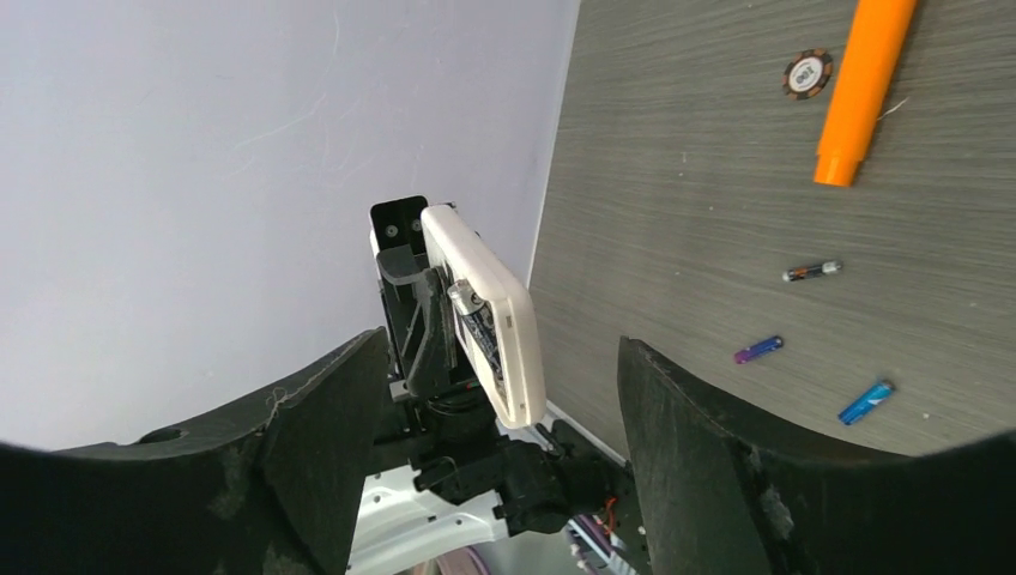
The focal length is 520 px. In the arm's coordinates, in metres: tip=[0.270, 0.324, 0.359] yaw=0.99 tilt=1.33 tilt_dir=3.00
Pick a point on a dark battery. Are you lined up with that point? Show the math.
Dark battery: at (472, 316)
Spot straight below the gripper: (985, 371)
Offset right in the image ≈ -0.026 m
Offset up in the image ≈ 0.013 m
Image right, in the arm's axes = (cos(yaw), sin(yaw)) = (cos(0.99), sin(0.99)) = (0.549, 0.836)
Image up, in the arm's axes = (-sin(yaw), cos(yaw)) = (-0.836, 0.549)
Move = offset right × image right + offset up × image up = -0.026 × (0.549, 0.836) + 0.013 × (-0.836, 0.549) = (-0.025, -0.015) m
New position = tip + move = (0.270, 0.324) + (-0.025, -0.015) = (0.245, 0.309) m
Length of the move = √((-0.025)² + (-0.015)²) = 0.029 m
Lined up (within 0.02 m)? 0.029 ≥ 0.02, so no
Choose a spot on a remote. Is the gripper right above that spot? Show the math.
Remote: at (497, 298)
Spot straight below the gripper: (985, 371)
Offset right in the image ≈ -0.005 m
Offset up in the image ≈ 0.016 m
Image right, in the arm's axes = (cos(yaw), sin(yaw)) = (cos(0.99), sin(0.99)) = (0.549, 0.836)
Image up, in the arm's axes = (-sin(yaw), cos(yaw)) = (-0.836, 0.549)
Move = offset right × image right + offset up × image up = -0.005 × (0.549, 0.836) + 0.016 × (-0.836, 0.549) = (-0.016, 0.005) m
New position = tip + move = (0.270, 0.324) + (-0.016, 0.005) = (0.254, 0.329) m
Length of the move = √((-0.016)² + 0.005²) = 0.017 m
Lined up (within 0.02 m)? 0.017 < 0.02, so yes
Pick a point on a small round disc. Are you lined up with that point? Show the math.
Small round disc: at (808, 73)
Spot straight below the gripper: (985, 371)
Offset right in the image ≈ -0.076 m
Offset up in the image ≈ 0.243 m
Image right, in the arm's axes = (cos(yaw), sin(yaw)) = (cos(0.99), sin(0.99)) = (0.549, 0.836)
Image up, in the arm's axes = (-sin(yaw), cos(yaw)) = (-0.836, 0.549)
Move = offset right × image right + offset up × image up = -0.076 × (0.549, 0.836) + 0.243 × (-0.836, 0.549) = (-0.245, 0.070) m
New position = tip + move = (0.270, 0.324) + (-0.245, 0.070) = (0.025, 0.394) m
Length of the move = √((-0.245)² + 0.070²) = 0.255 m
Lined up (within 0.02 m)? 0.255 ≥ 0.02, so no
